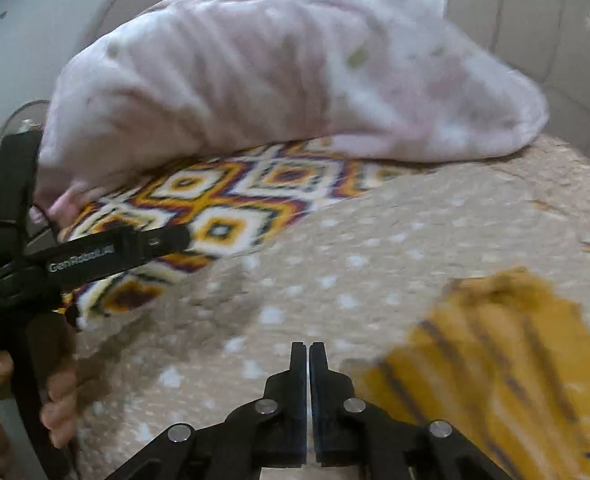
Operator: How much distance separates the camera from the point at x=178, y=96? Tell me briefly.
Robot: Looks like 30.9 centimeters.
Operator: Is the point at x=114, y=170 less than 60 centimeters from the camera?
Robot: yes
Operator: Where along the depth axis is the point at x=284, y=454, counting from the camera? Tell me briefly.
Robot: About 5.8 centimeters from the camera.
